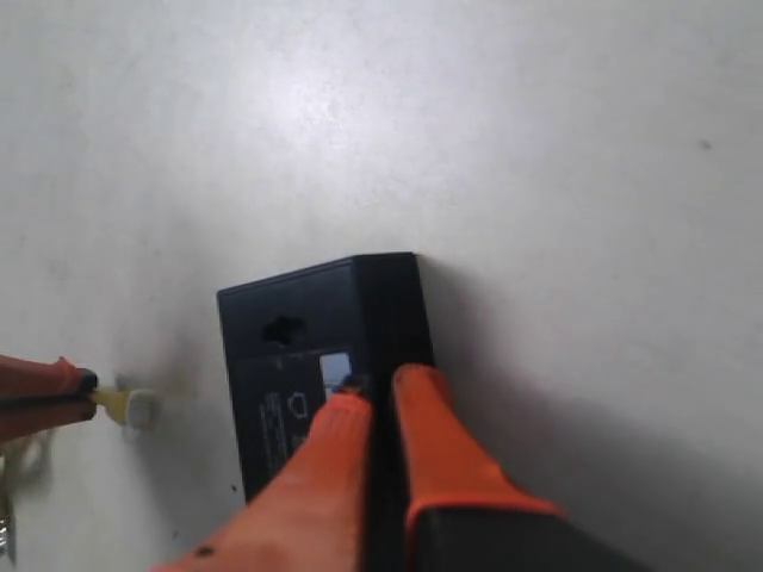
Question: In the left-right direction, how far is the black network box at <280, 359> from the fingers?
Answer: 0.9 inches to the left

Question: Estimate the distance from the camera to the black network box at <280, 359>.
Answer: roughly 5.2 inches

